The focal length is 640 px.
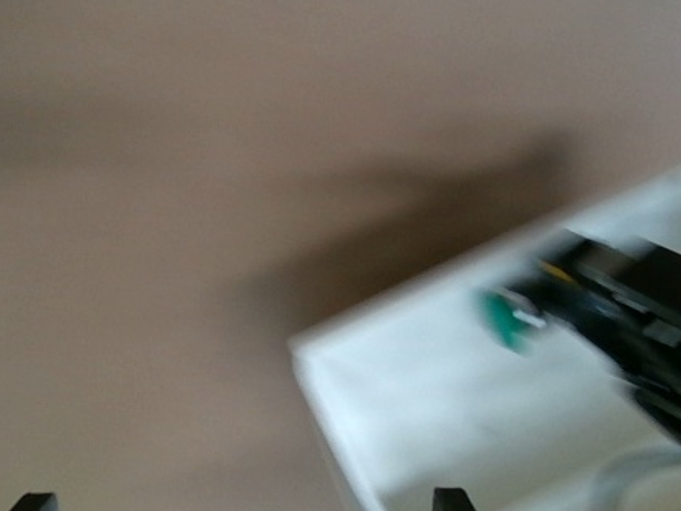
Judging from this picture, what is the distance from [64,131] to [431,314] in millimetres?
239

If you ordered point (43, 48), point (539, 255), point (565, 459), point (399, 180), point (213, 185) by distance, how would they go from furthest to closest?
point (565, 459) → point (399, 180) → point (213, 185) → point (539, 255) → point (43, 48)

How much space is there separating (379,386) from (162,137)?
0.213 m

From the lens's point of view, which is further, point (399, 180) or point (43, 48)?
point (399, 180)

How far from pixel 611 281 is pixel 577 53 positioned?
0.526 feet

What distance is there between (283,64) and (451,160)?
0.133 metres

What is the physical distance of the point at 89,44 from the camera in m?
0.308

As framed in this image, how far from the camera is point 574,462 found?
0.447 m

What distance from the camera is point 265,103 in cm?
35.5

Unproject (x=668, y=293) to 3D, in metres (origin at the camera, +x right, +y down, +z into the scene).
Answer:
(0.148, 0.017, 0.297)

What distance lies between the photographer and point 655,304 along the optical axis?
0.972 feet

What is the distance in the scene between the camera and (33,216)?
1.154ft

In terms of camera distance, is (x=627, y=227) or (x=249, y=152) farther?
(x=627, y=227)

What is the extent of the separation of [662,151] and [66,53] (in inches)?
15.72

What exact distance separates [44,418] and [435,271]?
0.307m

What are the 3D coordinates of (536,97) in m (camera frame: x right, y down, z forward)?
(0.122, -0.099, 0.408)

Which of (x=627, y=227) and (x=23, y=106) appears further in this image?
(x=627, y=227)

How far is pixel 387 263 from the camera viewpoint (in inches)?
17.92

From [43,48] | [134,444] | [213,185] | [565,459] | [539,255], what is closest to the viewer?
[43,48]

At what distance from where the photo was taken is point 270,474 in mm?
567

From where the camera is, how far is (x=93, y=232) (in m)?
0.369

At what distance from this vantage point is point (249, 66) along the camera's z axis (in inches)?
13.37

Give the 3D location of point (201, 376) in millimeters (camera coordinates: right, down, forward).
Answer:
(-105, 91, 467)
